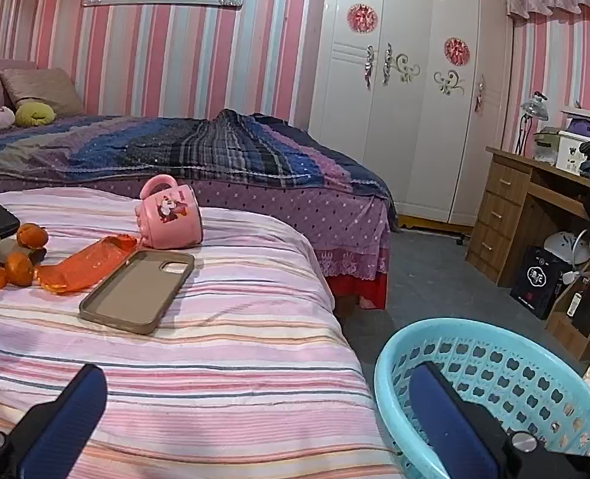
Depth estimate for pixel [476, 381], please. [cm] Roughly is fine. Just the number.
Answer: 37
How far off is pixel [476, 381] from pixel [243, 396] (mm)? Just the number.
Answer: 288
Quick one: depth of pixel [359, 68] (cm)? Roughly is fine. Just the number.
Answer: 224
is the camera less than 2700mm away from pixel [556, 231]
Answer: yes
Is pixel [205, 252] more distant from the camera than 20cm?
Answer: yes
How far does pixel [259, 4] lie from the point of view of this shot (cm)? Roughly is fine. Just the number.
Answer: 251
